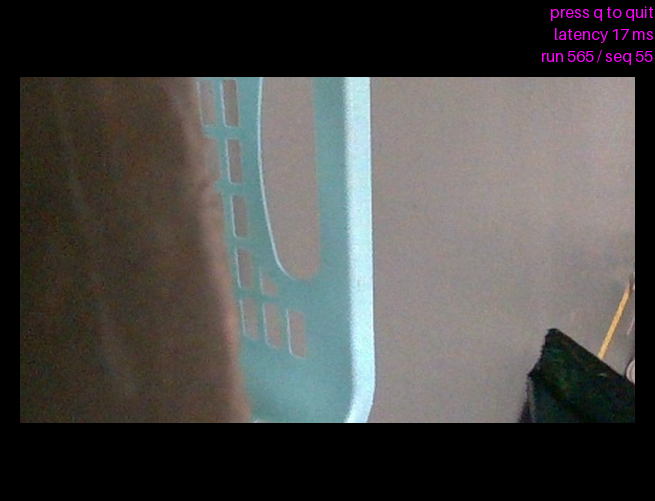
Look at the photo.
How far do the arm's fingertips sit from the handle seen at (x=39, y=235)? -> 5.6cm
